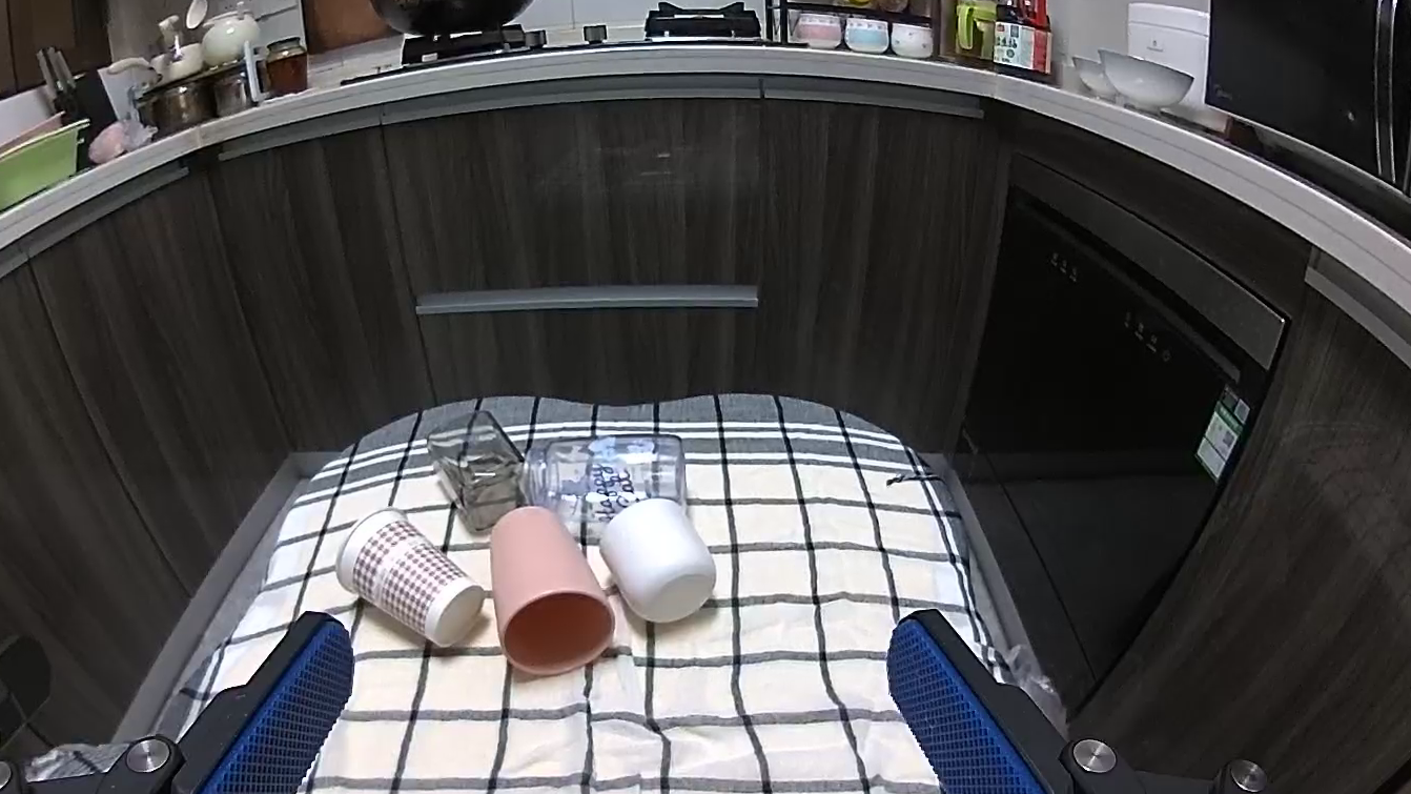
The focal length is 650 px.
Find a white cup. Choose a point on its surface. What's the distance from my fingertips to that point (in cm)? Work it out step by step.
Where the fingertips would meet: at (624, 610), depth ≈ 12.9 cm
White cup: at (659, 565), depth ≈ 40.8 cm
Ahead = object depth − fingertip depth = 40.8 − 12.9 = 27.9 cm
Right of the fingertips ≈ 2.5 cm
Down from the fingertips ≈ 4.8 cm
Distance = √(ahead² + right² + down²) = √(27.9² + 2.5² + 4.8²) = 28.4 cm
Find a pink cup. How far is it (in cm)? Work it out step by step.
Location: (554, 617)
Edge pixels: (509, 513), (573, 668)
Size in pixels = √((573 − 509)² + (668 − 513)²) = 168 px
Physical size ≈ 11.5 cm
Distance from the camera = focal length × physical size ÷ size in pixels = 650 × 11.5 ÷ 168 = 44.5 cm
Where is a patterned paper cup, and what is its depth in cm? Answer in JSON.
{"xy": [390, 565], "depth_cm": 41.1}
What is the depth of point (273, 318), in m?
1.116
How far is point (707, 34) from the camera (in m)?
0.962
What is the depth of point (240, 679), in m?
0.388
